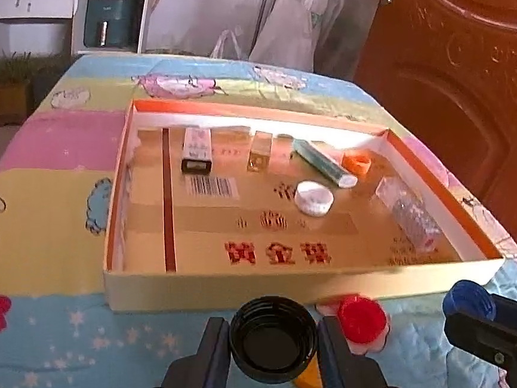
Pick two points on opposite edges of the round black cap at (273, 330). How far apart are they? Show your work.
Actual size ≈ 3.1 cm
Edges: (273, 296), (273, 384)
Size in pixels = 384 - 296 = 88 px
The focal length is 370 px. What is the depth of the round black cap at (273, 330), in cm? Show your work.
Distance = focal length * actual size / size in pixels = 370 * 3.1 / 88 = 13.0 cm
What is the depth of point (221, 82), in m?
0.51
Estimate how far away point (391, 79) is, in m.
0.95
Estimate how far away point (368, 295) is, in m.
0.24
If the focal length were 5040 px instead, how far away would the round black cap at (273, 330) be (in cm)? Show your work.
Distance = focal length * actual size / size in pixels = 5040 * 3.1 / 88 = 177.5 cm
